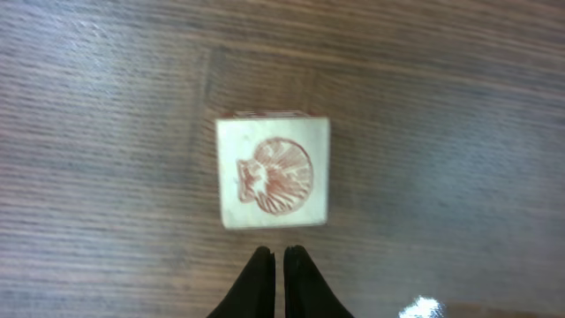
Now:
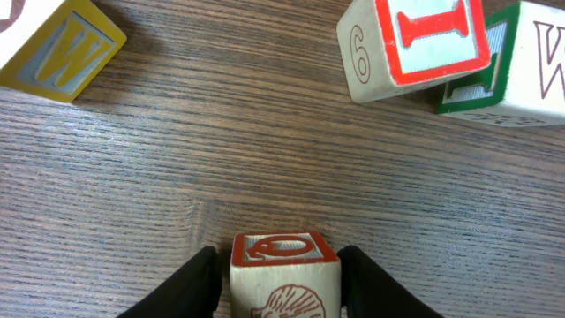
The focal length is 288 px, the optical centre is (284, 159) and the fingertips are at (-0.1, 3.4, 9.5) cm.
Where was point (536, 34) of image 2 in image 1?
out of view
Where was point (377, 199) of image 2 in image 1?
[391, 51]
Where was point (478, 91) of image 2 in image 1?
out of view
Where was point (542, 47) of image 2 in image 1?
out of view
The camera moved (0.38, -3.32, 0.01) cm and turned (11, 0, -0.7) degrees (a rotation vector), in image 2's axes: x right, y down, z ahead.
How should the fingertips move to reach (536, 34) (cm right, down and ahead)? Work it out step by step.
Same point in image 1: out of view, so can't triangulate
Estimated depth ≈ 8.0 cm
Right of the camera = (x - centre x) · depth / focal length = (536 - 284) · 8.0 / 288 = 7.0 cm
Down from the camera = (y - centre y) · depth / focal length = (34 - 159) · 8.0 / 288 = -3.5 cm
From the fingertips = (right, down, depth) - fingertips = (7.0, -3.5, 8.0) - (-0.1, 3.4, 9.5) = (7.1, -6.9, -1.5) cm
Between the fingers? no
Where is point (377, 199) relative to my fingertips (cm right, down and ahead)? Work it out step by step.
Same point in image 1: (391, 51)
Lens distortion: small
Corrected for the turn = (391, 51) rotated by (-11, 0, 0.7) degrees = (387, 112)
Disparity in y = 112 - 199 = -87 px
Pixels from centre = 112 - 159 = -47 px
Depth = (focal length · move down - pixels from centre · move ahead) / disparity = (288 · (-3.32) - (-47) · 0.01) / (-87) = (-956.16 - (-0.47)) / (-87) = -955.69 / (-87) = 11.0 cm
Right of the camera = (x - centre x) · depth / focal length = (377 - 284) · 11.0 / 288 = 3.6 cm
Down from the camera = (y - centre y) · depth / focal length = (199 - 159) · 11.0 / 288 = 1.5 cm
From the fingertips = (right, down, depth) - fingertips = (3.6, 1.5, 11.0) - (-0.1, 3.4, 9.5) = (3.7, -1.9, 1.5) cm
Between the fingers? no
